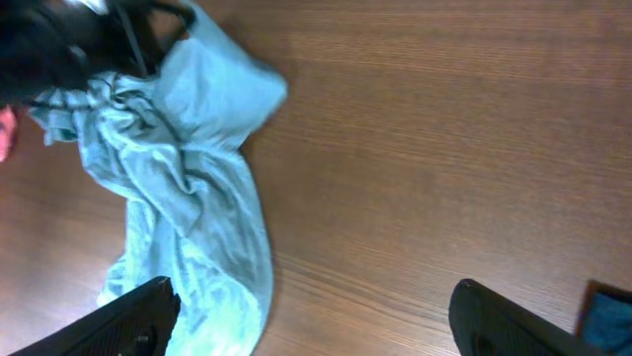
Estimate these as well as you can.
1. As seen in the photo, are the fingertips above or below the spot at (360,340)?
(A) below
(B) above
B
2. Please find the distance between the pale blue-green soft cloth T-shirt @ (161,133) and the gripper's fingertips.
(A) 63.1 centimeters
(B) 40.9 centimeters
B
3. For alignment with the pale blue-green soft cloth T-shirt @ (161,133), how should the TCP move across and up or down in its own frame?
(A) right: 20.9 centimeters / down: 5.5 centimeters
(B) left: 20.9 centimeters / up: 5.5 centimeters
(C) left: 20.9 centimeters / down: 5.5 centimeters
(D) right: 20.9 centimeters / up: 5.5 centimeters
C
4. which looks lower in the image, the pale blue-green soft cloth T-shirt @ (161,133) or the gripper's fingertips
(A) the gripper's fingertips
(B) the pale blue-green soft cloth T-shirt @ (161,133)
A
